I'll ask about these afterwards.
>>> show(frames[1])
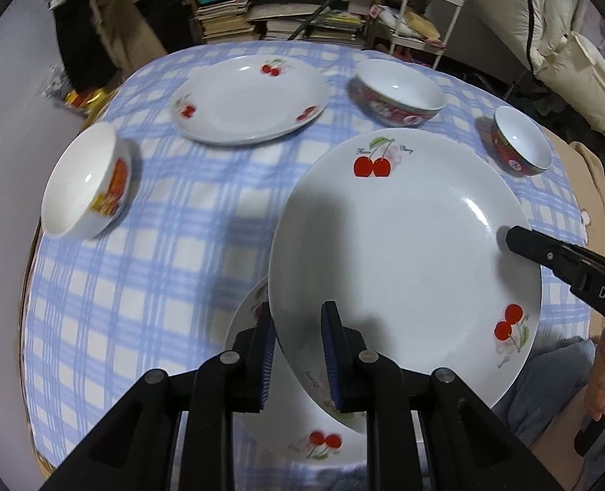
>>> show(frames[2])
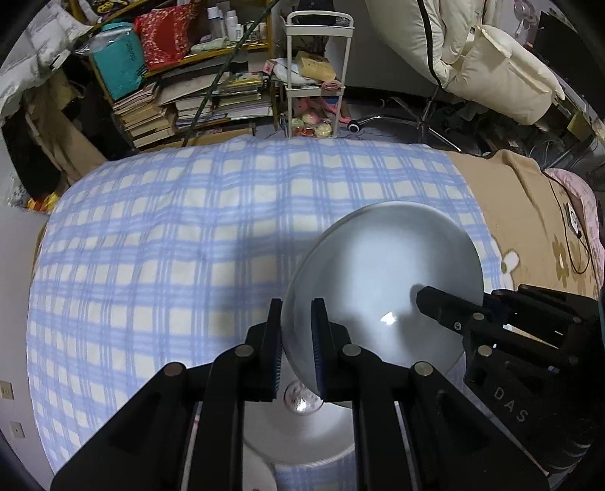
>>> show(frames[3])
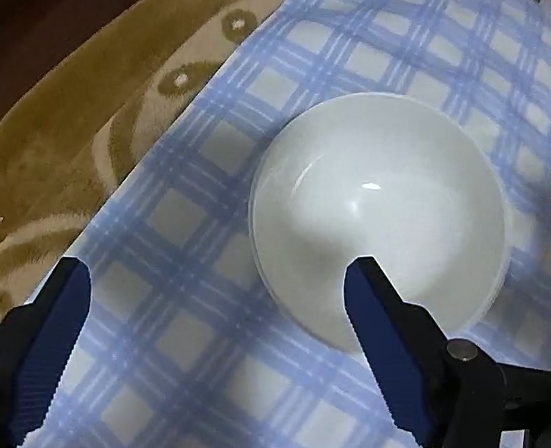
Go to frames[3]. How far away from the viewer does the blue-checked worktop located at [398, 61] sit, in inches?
About 11.7 inches.
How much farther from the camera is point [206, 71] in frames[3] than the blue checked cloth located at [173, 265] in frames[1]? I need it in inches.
3.6 inches.
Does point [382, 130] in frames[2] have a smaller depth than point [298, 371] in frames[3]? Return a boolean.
False
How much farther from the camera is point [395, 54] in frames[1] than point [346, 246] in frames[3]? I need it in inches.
21.3 inches.
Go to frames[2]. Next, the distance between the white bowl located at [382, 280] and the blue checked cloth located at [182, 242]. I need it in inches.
About 9.2 inches.
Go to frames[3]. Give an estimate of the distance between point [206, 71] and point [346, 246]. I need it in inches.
About 6.4 inches.
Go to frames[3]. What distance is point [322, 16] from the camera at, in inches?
About 12.4 inches.
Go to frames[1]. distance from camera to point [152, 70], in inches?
About 12.5 inches.
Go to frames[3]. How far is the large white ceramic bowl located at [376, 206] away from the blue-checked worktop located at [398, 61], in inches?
About 4.6 inches.
